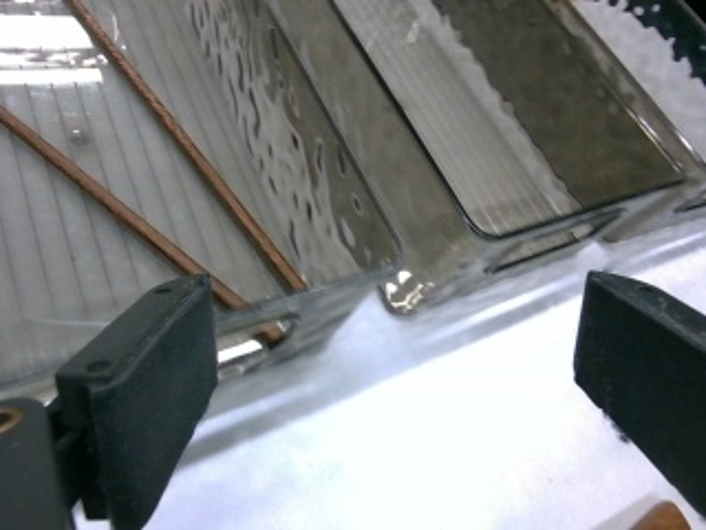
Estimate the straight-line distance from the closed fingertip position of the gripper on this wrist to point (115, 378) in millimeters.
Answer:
66

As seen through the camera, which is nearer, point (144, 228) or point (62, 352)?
point (62, 352)

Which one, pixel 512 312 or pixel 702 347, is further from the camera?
pixel 512 312

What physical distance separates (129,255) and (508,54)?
0.914 ft

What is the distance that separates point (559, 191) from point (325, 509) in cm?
25.0

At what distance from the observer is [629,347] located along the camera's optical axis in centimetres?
8.3

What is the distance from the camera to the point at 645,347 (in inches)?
3.12

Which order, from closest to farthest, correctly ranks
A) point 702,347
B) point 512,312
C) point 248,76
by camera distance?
point 702,347
point 248,76
point 512,312

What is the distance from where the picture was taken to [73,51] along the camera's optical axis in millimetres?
244

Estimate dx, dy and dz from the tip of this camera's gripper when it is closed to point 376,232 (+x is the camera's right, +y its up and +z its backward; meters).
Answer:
(-0.003, 0.018, -0.051)

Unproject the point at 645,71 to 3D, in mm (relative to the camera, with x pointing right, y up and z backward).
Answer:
(251, 166, -404)

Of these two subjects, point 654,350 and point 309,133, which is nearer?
point 654,350

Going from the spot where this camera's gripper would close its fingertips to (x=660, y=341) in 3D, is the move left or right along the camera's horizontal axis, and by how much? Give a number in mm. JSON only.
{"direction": "right", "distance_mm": 39}

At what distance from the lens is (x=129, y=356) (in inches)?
2.68

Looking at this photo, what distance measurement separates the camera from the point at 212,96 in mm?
260

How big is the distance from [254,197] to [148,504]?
0.585ft

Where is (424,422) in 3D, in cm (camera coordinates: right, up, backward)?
(3.2, -7.0, -21.1)

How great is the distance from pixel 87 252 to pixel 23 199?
35 millimetres

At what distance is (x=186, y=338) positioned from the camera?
8.4cm

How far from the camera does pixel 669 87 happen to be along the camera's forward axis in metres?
0.39

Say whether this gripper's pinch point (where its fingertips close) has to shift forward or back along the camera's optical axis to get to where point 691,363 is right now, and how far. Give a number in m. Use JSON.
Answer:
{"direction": "back", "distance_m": 0.043}

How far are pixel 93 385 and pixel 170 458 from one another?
0.96 inches

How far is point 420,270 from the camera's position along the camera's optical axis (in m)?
0.20

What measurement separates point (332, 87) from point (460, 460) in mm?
177

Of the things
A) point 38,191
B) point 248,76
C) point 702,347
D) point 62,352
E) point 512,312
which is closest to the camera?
point 702,347

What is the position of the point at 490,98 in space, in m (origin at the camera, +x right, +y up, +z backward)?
(0.100, 0.121, -0.345)

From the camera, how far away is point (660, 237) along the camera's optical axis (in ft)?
1.12
